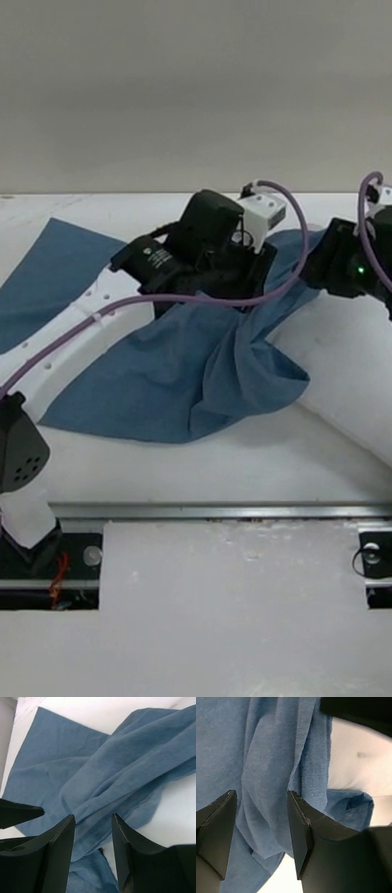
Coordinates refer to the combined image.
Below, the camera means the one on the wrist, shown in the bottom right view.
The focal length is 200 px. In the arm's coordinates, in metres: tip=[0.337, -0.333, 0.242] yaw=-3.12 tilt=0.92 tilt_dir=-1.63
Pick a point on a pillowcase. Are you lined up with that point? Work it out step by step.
Pillowcase: at (231, 739)
Going straight down, the gripper lands at: (257, 791)
Error right in the image: about -0.026 m
Error up in the image: about 0.053 m
Image right, in the arm's axes = (cos(yaw), sin(yaw)) = (cos(-3.12), sin(-3.12)) = (-1.000, -0.022)
Image up, in the arm's axes = (-sin(yaw), cos(yaw)) = (0.022, -1.000)
Move = error right * image right + error up * image up = -0.026 * (-1.000, -0.022) + 0.053 * (0.022, -1.000) = (0.027, -0.052) m
Goal = tip + move = (0.337, -0.333) + (0.027, -0.052) = (0.364, -0.385) m
Length of the move = sqrt(0.027^2 + (-0.052)^2) = 0.059 m
Lined up (within 0.02 m)? 0.059 >= 0.02, so no
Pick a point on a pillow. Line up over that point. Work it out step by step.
Pillow: at (369, 764)
Going straight down, the gripper lands at: (257, 791)
Error right in the image: about 0.127 m
Error up in the image: about 0.026 m
Image right, in the arm's axes = (cos(yaw), sin(yaw)) = (cos(-3.12), sin(-3.12)) = (-1.000, -0.022)
Image up, in the arm's axes = (-sin(yaw), cos(yaw)) = (0.022, -1.000)
Move = error right * image right + error up * image up = 0.127 * (-1.000, -0.022) + 0.026 * (0.022, -1.000) = (-0.126, -0.029) m
Goal = tip + move = (0.337, -0.333) + (-0.126, -0.029) = (0.211, -0.362) m
Length of the move = sqrt((-0.126)^2 + (-0.029)^2) = 0.129 m
Lined up before moving (within 0.02 m)? 0.129 >= 0.02, so no
